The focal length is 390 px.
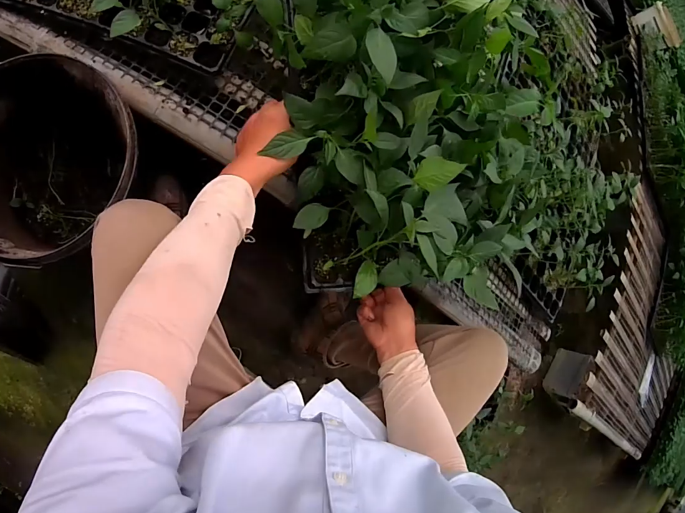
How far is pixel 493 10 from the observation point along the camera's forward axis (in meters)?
0.389

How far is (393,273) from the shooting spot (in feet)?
1.484

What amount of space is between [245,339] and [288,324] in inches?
4.31

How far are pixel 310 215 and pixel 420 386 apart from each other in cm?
27.8

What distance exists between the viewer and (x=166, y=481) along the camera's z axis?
0.579ft

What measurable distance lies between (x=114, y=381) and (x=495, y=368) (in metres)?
0.551

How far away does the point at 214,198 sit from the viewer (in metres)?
0.354

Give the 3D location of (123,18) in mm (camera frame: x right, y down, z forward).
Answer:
(-238, -277, 325)

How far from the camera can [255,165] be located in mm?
388

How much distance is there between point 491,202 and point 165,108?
1.623ft

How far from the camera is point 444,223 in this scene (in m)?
0.415

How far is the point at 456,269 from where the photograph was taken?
0.438m

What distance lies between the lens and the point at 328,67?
0.532m

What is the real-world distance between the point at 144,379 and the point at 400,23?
41.0 centimetres

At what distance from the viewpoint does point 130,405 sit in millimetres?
205

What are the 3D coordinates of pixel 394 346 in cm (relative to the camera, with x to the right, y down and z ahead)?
(7.8, 12.8, 54.1)

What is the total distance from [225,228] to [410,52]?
1.083 feet

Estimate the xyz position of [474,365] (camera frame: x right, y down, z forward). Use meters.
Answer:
(0.214, 0.171, 0.567)
